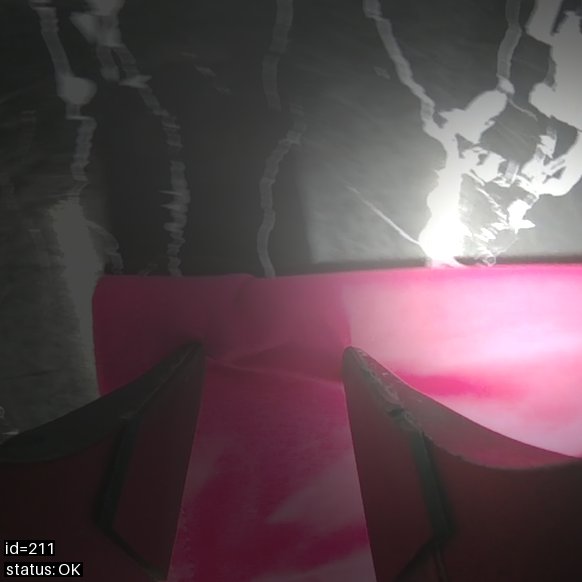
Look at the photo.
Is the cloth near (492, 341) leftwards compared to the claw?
no
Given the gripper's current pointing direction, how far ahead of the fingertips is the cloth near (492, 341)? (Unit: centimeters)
1.0
